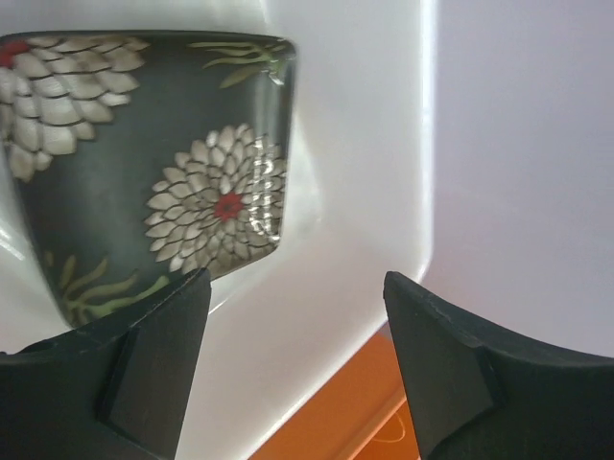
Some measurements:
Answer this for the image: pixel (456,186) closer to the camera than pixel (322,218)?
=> Yes.
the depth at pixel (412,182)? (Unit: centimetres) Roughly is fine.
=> 30
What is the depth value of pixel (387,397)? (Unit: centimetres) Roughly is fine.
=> 40
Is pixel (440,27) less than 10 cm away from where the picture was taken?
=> No.
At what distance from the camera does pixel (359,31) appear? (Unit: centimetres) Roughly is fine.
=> 25
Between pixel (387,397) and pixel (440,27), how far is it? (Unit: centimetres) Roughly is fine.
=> 35
